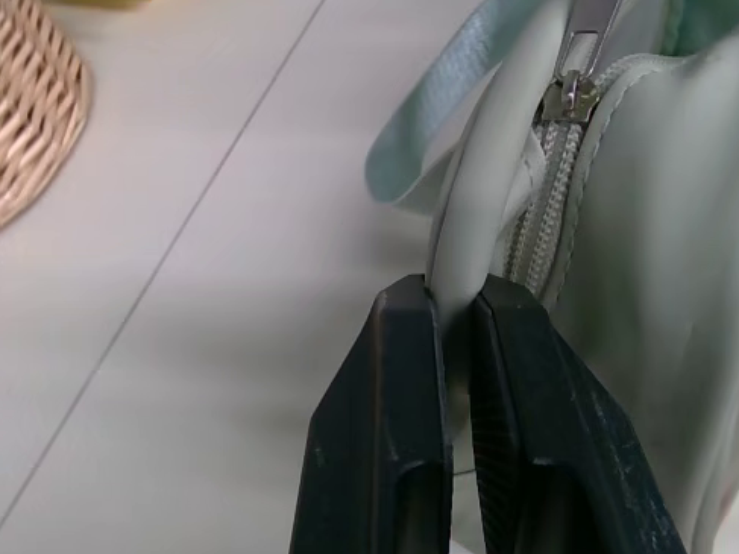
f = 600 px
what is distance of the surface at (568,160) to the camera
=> 3.7 in.
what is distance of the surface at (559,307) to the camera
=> 4.0 in.
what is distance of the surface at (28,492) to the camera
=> 9.7 in.
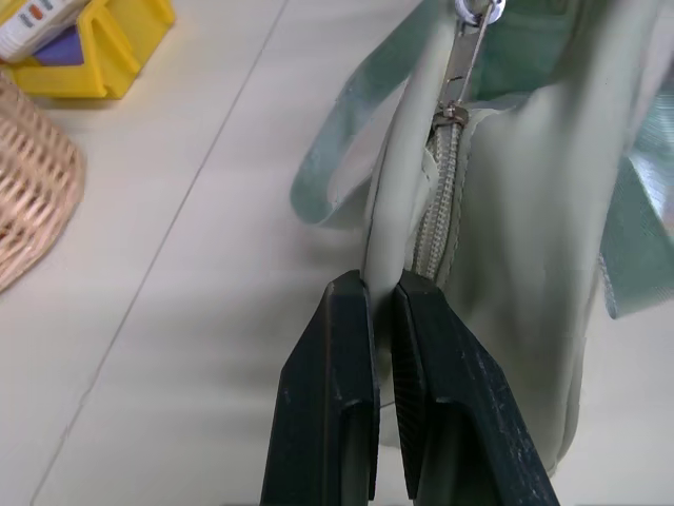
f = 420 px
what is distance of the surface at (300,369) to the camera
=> 2.6 in.
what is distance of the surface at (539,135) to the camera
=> 3.6 in.
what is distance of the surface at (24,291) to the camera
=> 11.9 in.
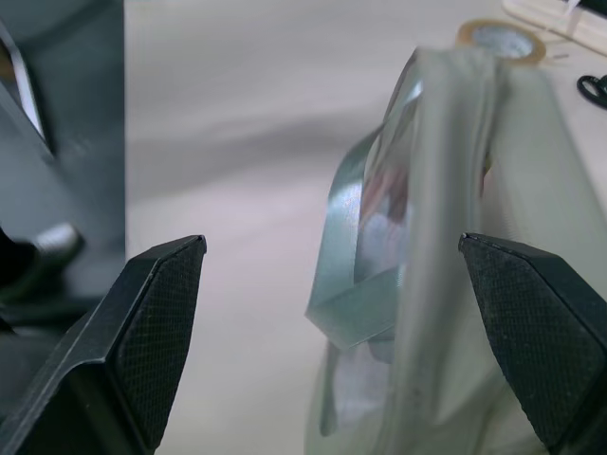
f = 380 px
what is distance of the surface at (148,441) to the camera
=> 2.6 in.
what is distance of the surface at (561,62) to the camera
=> 19.2 in.
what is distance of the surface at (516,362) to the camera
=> 3.1 in.
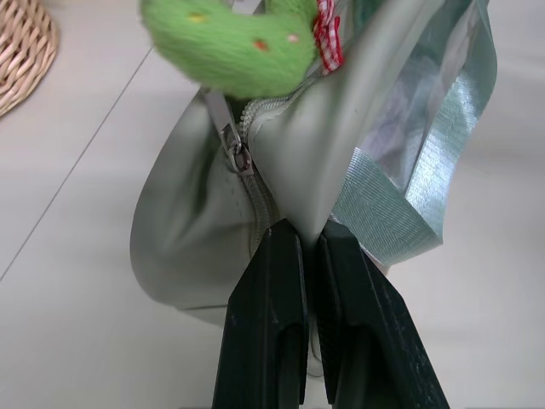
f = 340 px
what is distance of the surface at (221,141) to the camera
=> 3.8 in.
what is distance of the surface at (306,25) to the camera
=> 3.5 in.
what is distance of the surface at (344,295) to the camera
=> 2.5 in.
